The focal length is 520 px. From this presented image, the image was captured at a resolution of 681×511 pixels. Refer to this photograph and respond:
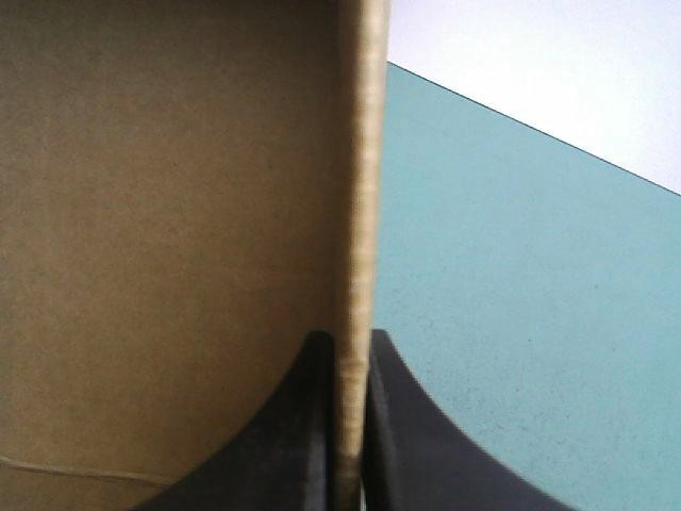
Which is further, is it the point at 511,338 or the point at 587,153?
the point at 587,153

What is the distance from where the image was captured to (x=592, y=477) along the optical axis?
40.6 cm

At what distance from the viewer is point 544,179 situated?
1.692 ft

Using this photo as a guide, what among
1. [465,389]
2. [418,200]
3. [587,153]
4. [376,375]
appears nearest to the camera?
[376,375]

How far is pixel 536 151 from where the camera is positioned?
0.529 m

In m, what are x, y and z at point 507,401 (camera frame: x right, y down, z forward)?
(0.131, 0.135, 0.416)

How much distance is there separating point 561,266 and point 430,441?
0.443 meters

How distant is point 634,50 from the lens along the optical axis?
22.83 inches

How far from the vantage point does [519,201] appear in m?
0.498

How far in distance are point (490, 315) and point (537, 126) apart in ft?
0.723

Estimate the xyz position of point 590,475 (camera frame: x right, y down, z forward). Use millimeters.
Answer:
(192, 187, 406)

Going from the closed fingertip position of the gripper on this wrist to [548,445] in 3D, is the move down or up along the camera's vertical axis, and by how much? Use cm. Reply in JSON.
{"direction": "down", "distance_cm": 13.4}

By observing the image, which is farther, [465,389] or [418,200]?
[418,200]

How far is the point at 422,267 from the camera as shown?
17.67 inches

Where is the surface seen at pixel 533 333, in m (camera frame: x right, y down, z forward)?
(0.163, 0.087, 0.445)

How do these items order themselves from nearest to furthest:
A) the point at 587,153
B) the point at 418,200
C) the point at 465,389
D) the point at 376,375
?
the point at 376,375 → the point at 465,389 → the point at 418,200 → the point at 587,153

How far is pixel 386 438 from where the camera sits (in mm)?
77

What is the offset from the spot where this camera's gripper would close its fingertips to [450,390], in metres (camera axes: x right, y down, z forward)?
(0.085, 0.092, 0.287)

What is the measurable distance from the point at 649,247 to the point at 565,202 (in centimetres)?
8.9

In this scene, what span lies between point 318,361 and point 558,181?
475 mm

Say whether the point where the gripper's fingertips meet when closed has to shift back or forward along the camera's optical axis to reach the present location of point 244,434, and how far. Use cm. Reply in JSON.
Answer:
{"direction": "back", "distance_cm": 4.4}

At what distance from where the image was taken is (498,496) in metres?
0.061

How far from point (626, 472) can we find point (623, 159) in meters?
0.300

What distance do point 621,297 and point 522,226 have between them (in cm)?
10.6

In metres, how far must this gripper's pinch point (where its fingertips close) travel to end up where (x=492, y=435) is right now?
0.327

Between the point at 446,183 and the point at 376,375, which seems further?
the point at 446,183

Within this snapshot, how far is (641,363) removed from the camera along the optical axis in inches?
17.85
